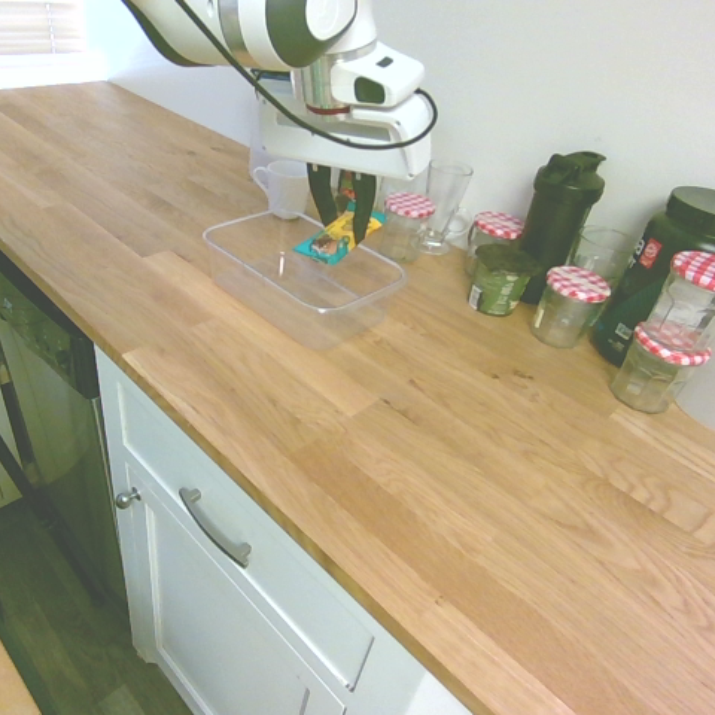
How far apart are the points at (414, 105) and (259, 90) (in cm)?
18.7
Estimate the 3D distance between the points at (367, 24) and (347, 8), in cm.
6.7
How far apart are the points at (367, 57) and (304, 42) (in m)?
0.114
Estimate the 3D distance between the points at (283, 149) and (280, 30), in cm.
21.9
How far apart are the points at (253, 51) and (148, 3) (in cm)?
9.9
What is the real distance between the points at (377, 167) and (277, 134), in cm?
12.9
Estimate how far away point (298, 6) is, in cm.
43.4
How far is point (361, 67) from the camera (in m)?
0.538
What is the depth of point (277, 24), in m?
0.438
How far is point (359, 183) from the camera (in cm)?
63.6
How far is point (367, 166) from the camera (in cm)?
60.7
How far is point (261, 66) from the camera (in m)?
0.485
